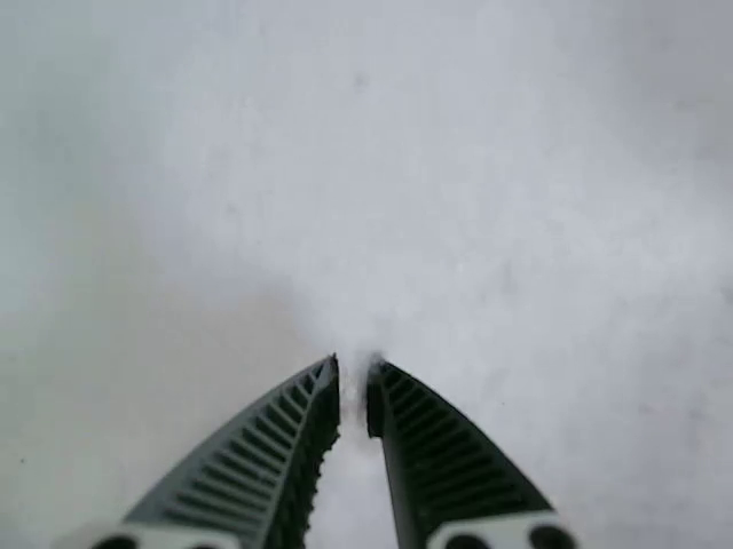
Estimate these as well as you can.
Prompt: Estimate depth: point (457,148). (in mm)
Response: 170 mm

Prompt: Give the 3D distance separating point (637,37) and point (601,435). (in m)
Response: 0.132 m

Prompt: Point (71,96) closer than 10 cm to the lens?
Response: no

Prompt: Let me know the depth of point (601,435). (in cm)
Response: 15.4 cm

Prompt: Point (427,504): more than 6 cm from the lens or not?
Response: yes

